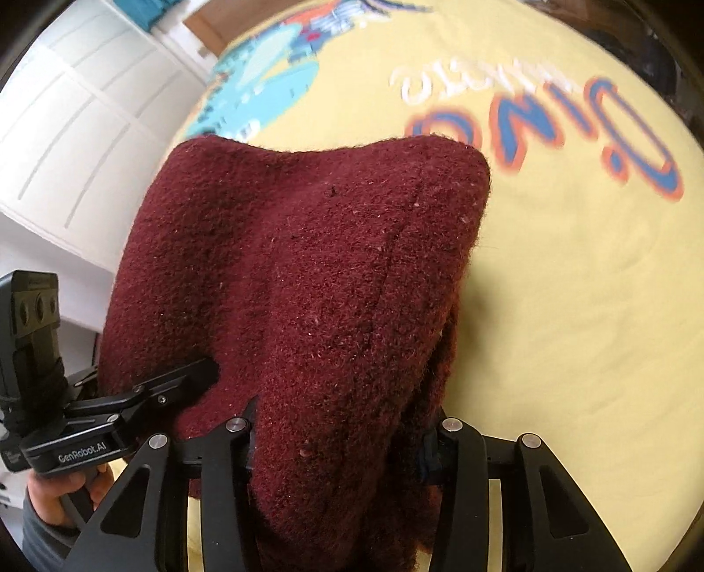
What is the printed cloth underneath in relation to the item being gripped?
The yellow printed cloth lies beneath the dark red fabric.
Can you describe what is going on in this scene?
A black gripper is holding up a thick, fuzzy, dark red piece of fabric above a yellow cloth printed with colourful lettering and a turquoise figure. At the left, a hand holds another black gripper that is also gripping the fabric. White panelling is visible in the upper left.
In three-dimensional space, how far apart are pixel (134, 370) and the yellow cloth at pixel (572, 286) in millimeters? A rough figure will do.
308 millimetres
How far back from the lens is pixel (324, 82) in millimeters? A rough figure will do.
376 millimetres
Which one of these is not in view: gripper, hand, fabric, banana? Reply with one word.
Banana
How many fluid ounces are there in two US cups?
There are 16 US fluid ounces in two US cups.
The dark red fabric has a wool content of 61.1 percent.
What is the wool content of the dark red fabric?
The dark red fabric has a wool content of 61.1 percent.
